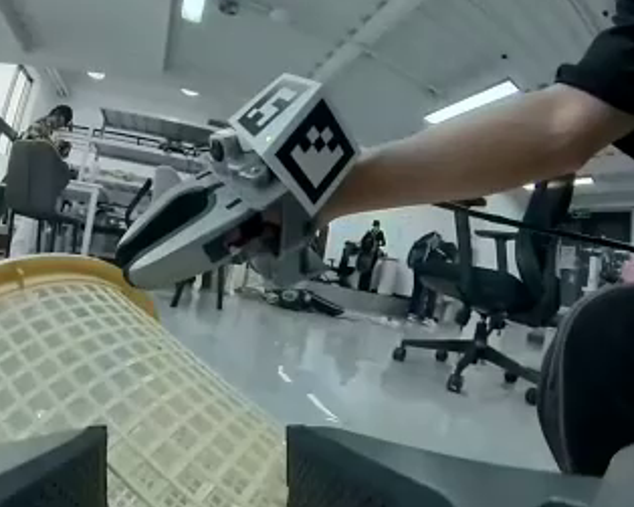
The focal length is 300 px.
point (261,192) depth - 0.22 metres
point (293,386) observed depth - 0.81 metres
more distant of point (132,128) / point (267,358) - Point (132,128)
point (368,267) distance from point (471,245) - 5.19 metres
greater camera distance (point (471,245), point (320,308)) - Point (320,308)
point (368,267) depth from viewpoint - 6.43 metres
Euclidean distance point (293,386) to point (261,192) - 0.72 metres
